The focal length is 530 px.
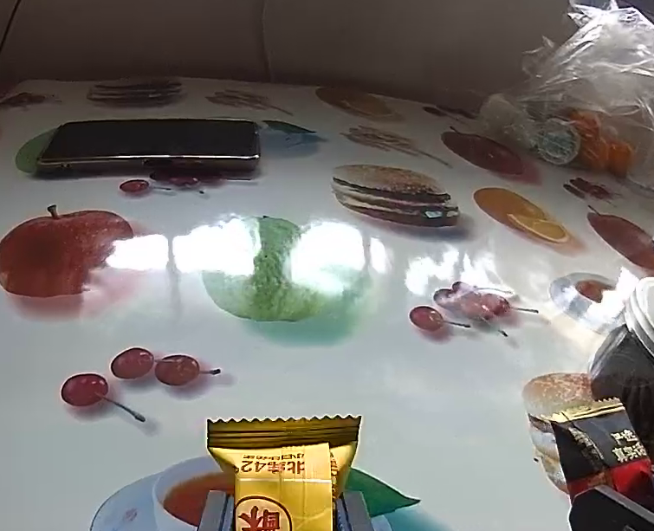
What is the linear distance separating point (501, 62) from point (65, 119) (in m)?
0.477

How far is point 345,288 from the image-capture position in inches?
11.32

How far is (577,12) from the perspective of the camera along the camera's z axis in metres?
0.472

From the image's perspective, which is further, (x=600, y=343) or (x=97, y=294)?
(x=600, y=343)

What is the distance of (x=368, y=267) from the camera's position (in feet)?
1.006

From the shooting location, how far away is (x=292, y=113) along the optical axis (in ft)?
1.564

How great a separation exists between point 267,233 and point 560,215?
256 mm

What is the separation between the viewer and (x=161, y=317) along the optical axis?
24.7 centimetres

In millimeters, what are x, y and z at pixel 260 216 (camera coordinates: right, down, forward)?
(-41, -31, 329)

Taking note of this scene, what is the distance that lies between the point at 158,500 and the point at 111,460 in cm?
2.6

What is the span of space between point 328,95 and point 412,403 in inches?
15.03

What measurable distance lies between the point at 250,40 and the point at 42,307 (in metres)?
0.409

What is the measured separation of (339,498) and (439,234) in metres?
0.263

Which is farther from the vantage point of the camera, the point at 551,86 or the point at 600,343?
the point at 551,86

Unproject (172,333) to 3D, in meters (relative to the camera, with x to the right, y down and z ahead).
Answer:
(-0.072, 0.030, 0.240)

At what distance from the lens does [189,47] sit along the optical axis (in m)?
0.531

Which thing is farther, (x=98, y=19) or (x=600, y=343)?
(x=98, y=19)

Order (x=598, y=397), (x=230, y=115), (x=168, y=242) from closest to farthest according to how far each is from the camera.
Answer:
1. (x=598, y=397)
2. (x=168, y=242)
3. (x=230, y=115)

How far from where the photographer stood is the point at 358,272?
300mm

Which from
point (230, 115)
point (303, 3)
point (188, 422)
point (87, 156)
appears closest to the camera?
point (188, 422)

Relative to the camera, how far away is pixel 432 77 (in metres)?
0.593

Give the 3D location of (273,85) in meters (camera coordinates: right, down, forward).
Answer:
(-0.052, -0.189, 0.532)

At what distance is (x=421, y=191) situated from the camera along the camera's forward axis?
394 millimetres
